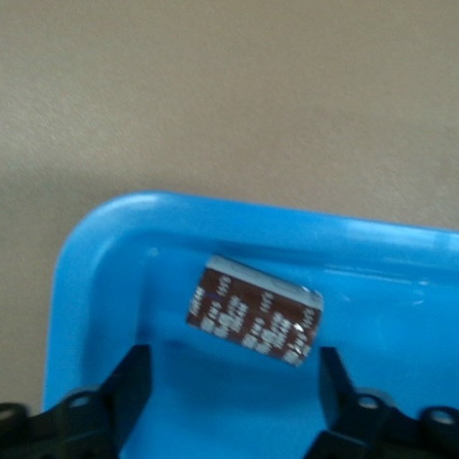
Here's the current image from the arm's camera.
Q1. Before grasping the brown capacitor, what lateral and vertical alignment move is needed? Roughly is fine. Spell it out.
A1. Right by one centimetre; up by four centimetres

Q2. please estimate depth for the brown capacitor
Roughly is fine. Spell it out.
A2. Thirteen centimetres

